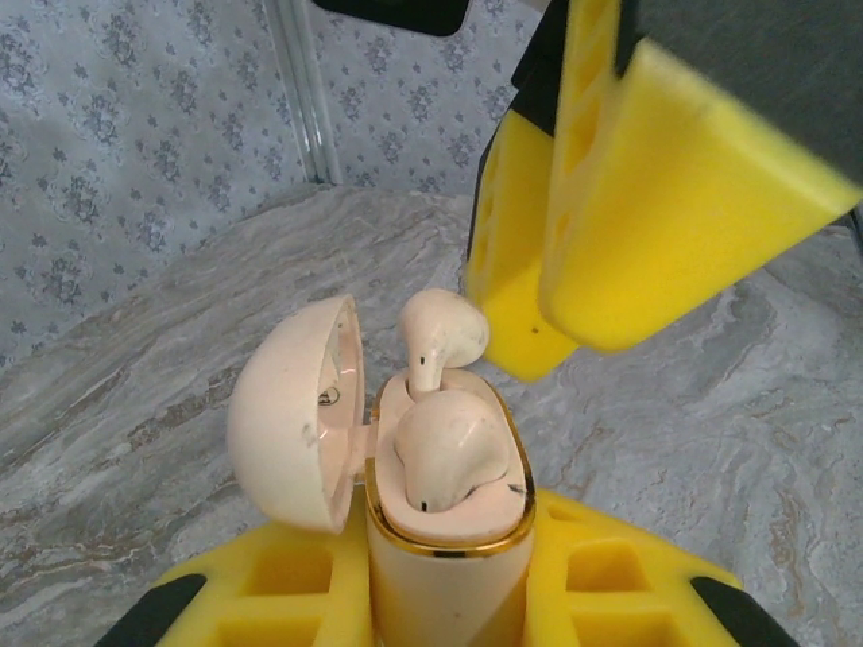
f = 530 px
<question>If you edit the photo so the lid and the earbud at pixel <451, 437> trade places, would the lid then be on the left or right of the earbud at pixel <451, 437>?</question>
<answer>Right</answer>
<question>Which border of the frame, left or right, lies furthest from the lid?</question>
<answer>Right</answer>
